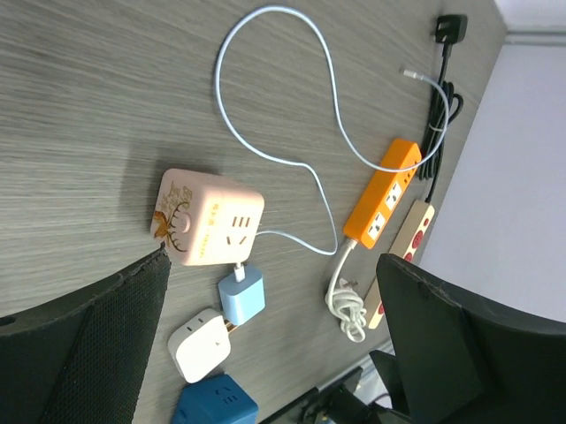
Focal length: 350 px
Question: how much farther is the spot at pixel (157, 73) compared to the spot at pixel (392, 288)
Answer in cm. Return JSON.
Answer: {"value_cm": 9.7}

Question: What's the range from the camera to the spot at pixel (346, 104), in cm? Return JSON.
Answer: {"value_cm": 38.4}

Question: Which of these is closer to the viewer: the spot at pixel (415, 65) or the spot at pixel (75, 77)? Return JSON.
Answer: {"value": "spot at pixel (75, 77)"}

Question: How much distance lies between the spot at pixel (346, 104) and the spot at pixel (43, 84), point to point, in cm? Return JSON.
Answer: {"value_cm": 28.5}

